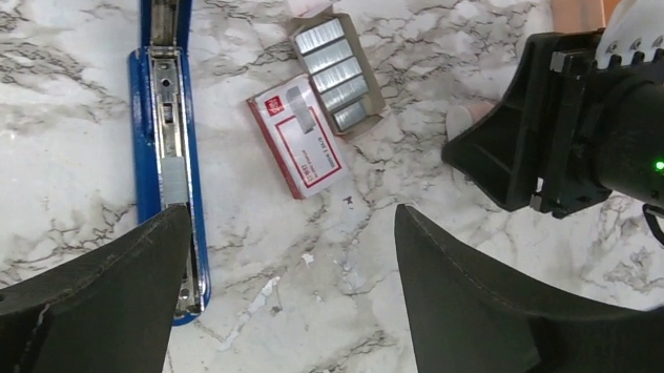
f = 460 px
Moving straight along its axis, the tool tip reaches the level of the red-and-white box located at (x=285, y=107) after 114mm.
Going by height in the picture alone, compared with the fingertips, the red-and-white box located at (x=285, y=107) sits higher.
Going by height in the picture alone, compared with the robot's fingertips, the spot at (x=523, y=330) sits lower.
